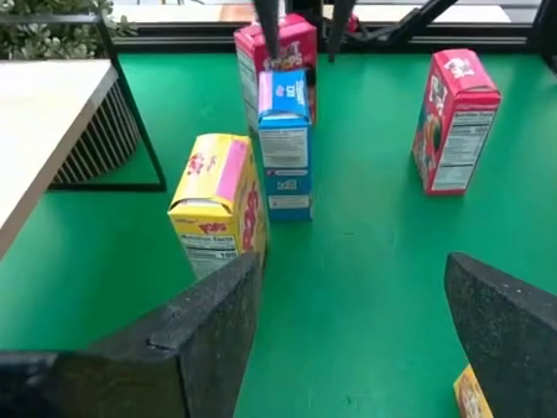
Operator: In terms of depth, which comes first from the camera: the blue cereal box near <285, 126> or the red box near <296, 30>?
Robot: The blue cereal box, I think.
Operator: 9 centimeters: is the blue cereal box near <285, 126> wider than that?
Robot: No
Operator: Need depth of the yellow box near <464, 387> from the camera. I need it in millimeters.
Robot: The camera is 269 millimeters from the yellow box near <464, 387>.
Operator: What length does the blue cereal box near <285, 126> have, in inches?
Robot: Around 5.3 inches long.
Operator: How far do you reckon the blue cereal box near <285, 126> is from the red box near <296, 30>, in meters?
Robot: Approximately 0.148 meters.
